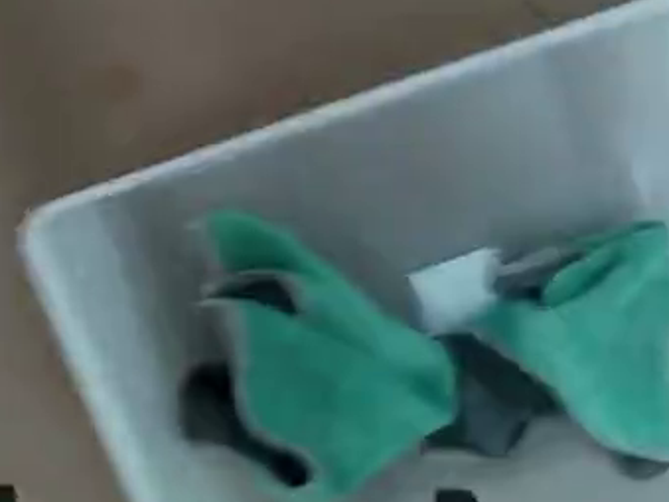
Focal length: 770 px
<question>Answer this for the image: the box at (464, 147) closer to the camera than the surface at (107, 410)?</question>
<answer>No</answer>
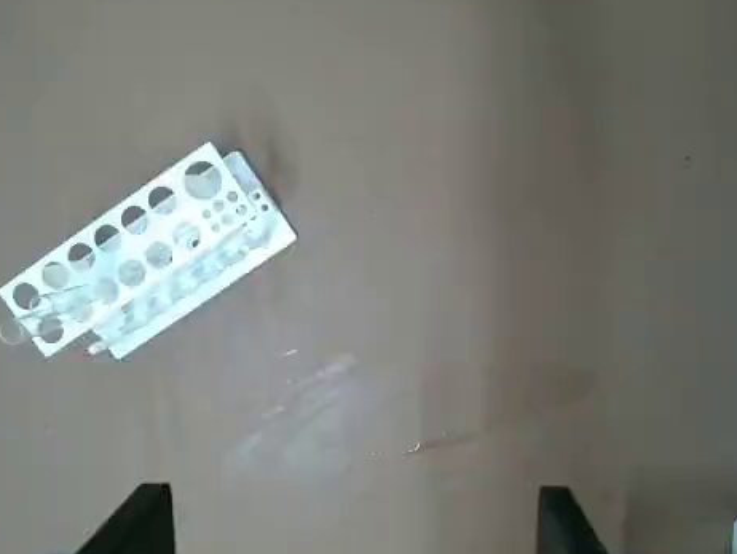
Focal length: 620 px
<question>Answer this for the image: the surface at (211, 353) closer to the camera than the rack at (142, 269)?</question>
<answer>No</answer>
